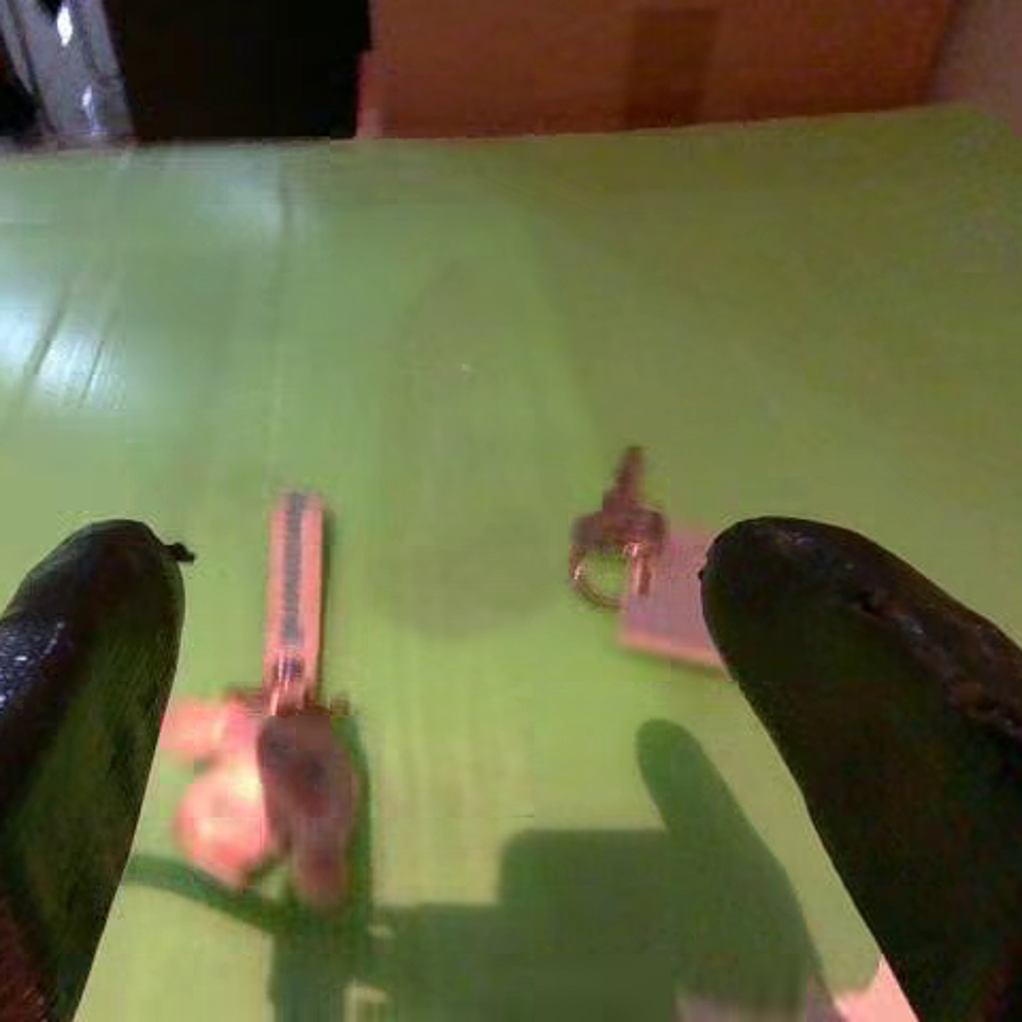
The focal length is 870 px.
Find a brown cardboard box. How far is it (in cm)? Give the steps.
Pixel: (467, 64)
Edge pixels: (382, 68), (931, 68)
Span in pixels = 931 - 382 = 549 px
Physical span ~ 31.4 cm
Distance = focal length * physical span / span in pixels = 870 * 31.4 / 549 = 49.8 cm
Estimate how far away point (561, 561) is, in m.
0.249
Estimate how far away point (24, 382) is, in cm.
32.0
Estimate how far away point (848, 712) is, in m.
0.078
